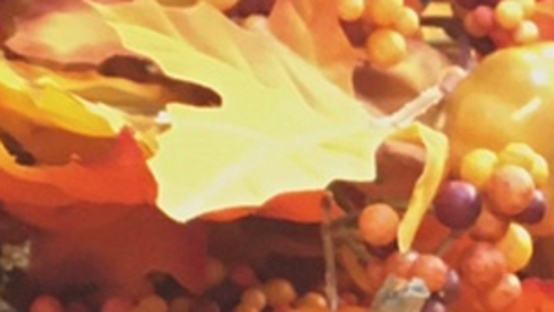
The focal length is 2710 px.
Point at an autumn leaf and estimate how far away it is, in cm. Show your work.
Position in the image: (248, 117)
Edge pixels: (92, 4), (369, 179)
Size in pixels = √((369 - 92)² + (179 - 4)²) = 328 px
True size ≈ 6.4 cm
Depth = focal length × true size / size in pixels = 2710 × 6.4 / 328 = 52.9 cm
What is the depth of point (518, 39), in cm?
59.7
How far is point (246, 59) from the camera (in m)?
0.545
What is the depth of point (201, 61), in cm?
53.8
